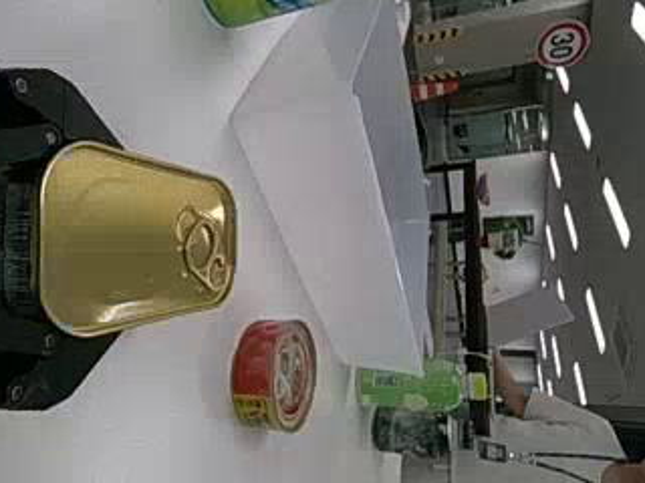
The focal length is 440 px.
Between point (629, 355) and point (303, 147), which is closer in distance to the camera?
point (303, 147)

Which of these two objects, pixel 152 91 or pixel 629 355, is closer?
pixel 152 91

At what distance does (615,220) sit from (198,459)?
655.3 centimetres

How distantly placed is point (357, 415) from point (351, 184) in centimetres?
34.9

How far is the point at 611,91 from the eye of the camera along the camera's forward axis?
18.342 feet

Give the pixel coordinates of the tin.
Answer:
(144, 240)

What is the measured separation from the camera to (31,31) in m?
0.162

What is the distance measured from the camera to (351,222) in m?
0.338

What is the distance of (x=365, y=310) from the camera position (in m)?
0.408

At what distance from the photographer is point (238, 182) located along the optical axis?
0.997ft

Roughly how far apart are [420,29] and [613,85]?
10.457 feet

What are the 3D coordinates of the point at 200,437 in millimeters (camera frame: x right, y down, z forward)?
(-69, 112, 245)

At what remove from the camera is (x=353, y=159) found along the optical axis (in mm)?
300

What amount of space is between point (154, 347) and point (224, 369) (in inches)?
2.68

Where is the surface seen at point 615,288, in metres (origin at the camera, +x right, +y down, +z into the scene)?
(3.840, 0.621, 5.818)

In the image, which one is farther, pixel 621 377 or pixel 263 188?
pixel 621 377

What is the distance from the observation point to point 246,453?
0.953 feet

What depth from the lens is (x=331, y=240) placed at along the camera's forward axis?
0.356 metres
